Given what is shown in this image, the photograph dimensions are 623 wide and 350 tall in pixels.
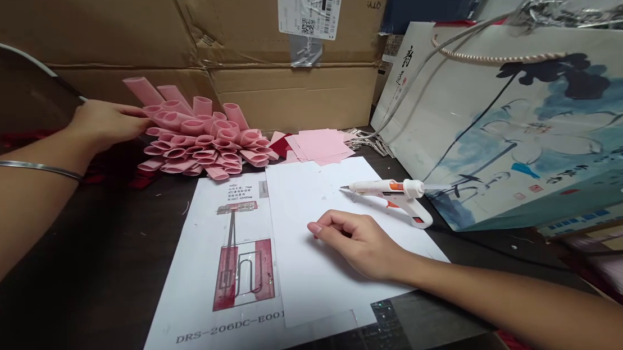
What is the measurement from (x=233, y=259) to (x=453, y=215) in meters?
0.31

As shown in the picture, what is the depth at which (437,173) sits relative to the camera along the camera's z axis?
0.909 ft

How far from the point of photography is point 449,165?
0.25 m

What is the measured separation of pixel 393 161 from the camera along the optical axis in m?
0.38

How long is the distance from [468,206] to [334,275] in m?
0.21

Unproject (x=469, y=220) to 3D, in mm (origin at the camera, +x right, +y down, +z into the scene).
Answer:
(210, 80, 226)

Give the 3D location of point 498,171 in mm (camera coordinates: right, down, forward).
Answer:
(208, -5, 188)

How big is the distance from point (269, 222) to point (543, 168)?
1.025ft

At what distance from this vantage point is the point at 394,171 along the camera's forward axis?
35.6 cm

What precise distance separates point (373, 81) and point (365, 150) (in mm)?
225

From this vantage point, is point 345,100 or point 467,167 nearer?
point 467,167

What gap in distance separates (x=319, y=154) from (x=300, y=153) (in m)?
0.04

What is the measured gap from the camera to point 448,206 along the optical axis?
259mm

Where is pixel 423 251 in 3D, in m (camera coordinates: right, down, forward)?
(0.150, 0.135, 0.230)

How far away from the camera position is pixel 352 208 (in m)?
0.28

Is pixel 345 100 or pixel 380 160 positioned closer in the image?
pixel 380 160

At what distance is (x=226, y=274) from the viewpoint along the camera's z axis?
0.21 meters

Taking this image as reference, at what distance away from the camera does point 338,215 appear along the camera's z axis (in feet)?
0.67

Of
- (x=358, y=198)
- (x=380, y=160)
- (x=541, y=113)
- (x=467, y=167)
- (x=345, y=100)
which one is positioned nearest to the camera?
(x=541, y=113)

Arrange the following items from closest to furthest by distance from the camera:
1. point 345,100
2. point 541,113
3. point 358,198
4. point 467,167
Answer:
point 541,113
point 467,167
point 358,198
point 345,100

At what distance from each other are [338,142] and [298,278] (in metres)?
0.33

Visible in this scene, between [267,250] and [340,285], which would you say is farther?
[267,250]

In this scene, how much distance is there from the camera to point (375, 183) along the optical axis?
9.67 inches
